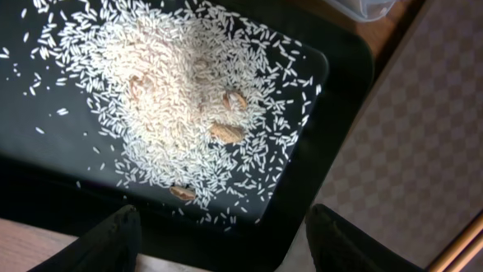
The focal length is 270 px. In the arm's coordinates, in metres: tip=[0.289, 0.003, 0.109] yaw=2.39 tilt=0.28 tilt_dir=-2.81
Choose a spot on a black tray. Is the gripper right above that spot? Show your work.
Black tray: at (10, 189)
Going straight down, the gripper lands at: (201, 137)
Gap right in the picture ~ -0.133 m
Gap up in the picture ~ -0.031 m
Picture right, in the arm's axes = (cos(yaw), sin(yaw)) = (cos(2.39), sin(2.39)) = (-0.731, 0.683)
Picture up, in the arm's axes = (-sin(yaw), cos(yaw)) = (-0.683, -0.731)
Move = gap right * picture right + gap up * picture up = -0.133 * (-0.731, 0.683) + (-0.031) * (-0.683, -0.731) = (0.118, -0.068) m
New position = tip + move = (0.289, 0.003) + (0.118, -0.068) = (0.407, -0.065) m
Distance to move = sqrt(0.118**2 + (-0.068)**2) = 0.136 m
Lined up (within 0.02 m)? 0.136 >= 0.02, so no
